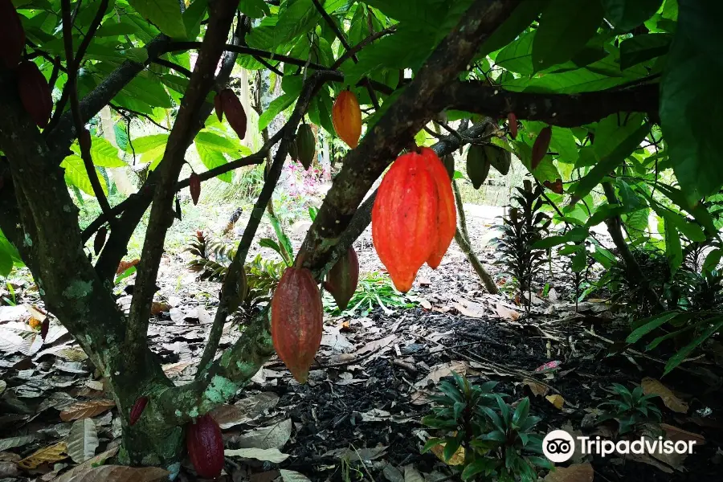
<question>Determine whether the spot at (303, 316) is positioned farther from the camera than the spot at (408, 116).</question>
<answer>Yes</answer>
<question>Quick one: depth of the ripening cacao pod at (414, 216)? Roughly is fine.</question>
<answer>70 centimeters, roughly.</answer>
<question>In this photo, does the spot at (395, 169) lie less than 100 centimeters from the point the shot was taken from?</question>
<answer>Yes</answer>
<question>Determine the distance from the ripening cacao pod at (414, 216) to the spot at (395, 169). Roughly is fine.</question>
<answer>Close to 6 centimeters.</answer>
